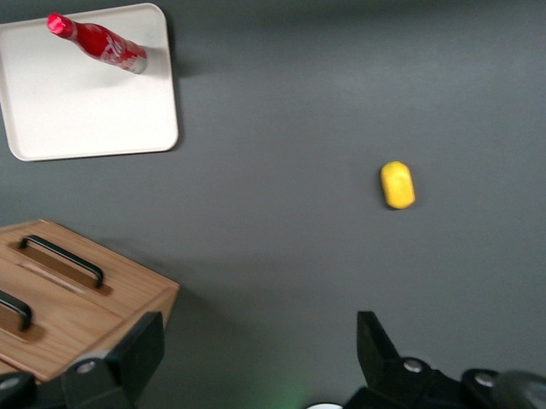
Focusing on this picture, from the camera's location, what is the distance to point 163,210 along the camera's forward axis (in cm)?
66.4

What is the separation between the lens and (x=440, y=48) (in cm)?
54.4

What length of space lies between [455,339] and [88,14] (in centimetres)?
93.5

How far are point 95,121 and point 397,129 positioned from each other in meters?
0.581

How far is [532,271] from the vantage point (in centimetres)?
58.2

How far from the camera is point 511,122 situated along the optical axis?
547 millimetres

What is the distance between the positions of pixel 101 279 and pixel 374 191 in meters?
0.508

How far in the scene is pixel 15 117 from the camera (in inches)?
26.68

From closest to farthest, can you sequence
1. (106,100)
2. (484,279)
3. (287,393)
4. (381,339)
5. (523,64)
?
(381,339)
(523,64)
(484,279)
(106,100)
(287,393)

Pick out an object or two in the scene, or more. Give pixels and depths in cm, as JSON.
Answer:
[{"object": "pale cream tray", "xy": [77, 112], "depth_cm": 65.5}, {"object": "yellow lemon", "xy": [397, 186], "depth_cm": 54.6}, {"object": "coke bottle", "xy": [99, 43], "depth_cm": 49.7}, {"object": "wooden two-drawer cabinet", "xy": [77, 298], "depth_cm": 51.8}]

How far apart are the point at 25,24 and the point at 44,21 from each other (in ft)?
0.141

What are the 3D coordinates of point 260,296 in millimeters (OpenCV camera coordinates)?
(-33, 186, 664)

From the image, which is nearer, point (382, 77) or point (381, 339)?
point (381, 339)

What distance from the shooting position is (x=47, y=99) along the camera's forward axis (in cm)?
66.0

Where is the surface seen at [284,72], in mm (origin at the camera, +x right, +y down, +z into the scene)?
(13, -238, 586)

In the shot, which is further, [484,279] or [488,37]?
[484,279]

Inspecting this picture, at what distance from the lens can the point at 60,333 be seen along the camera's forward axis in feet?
1.461

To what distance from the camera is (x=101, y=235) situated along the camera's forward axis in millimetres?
695
